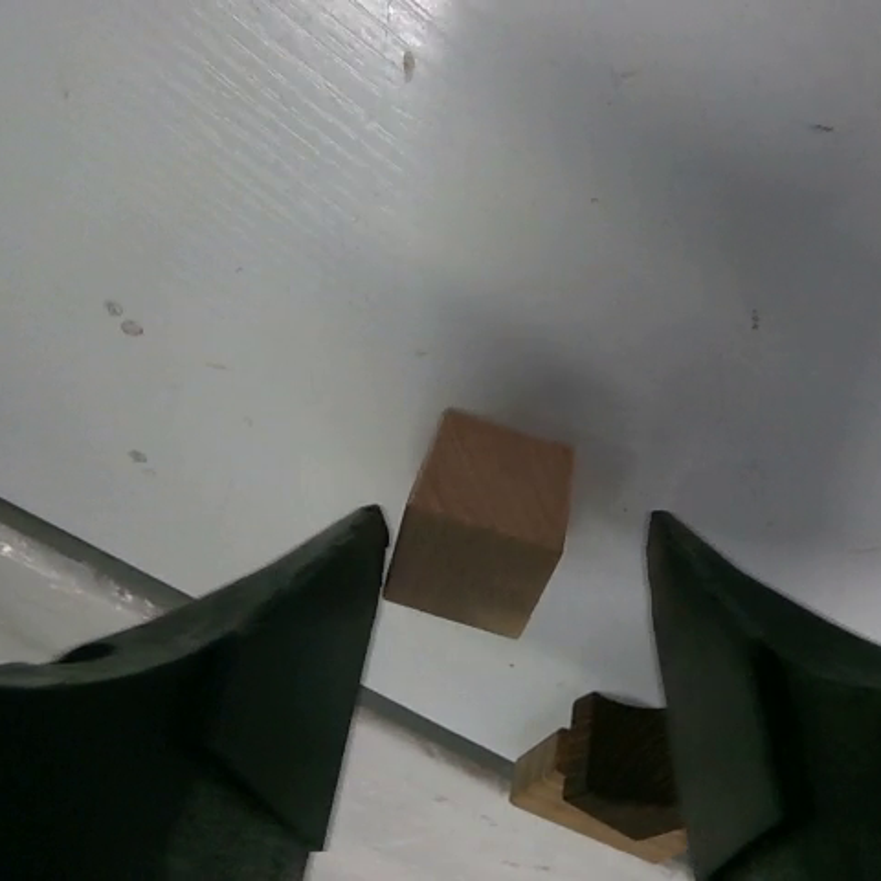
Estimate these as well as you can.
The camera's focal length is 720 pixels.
> If this photo were mirrored left-to-right, would the arch block seen at (621,757) then appear to the left of the brown wooden cube seen at (483,520)?
yes
> If the image were flipped top-to-bottom, would the brown wooden cube seen at (483,520) lie to the left or right of the arch block seen at (621,757)?
left
> If depth keying removed only the more distant of the brown wooden cube seen at (483,520) and the arch block seen at (621,757), would the arch block seen at (621,757) stay in the picture?
no
